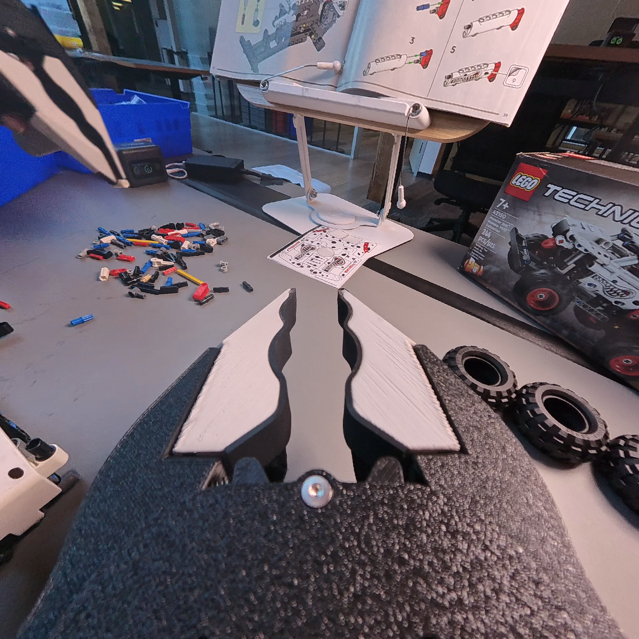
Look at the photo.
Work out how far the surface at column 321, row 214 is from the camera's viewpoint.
~17.4 inches.
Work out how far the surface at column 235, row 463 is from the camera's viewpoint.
~2.5 inches.
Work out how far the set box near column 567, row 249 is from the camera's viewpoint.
~10.1 inches.
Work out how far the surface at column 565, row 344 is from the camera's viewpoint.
~10.9 inches.
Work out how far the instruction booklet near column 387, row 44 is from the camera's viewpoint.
~10.6 inches.
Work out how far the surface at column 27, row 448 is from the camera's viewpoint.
~4.0 inches.
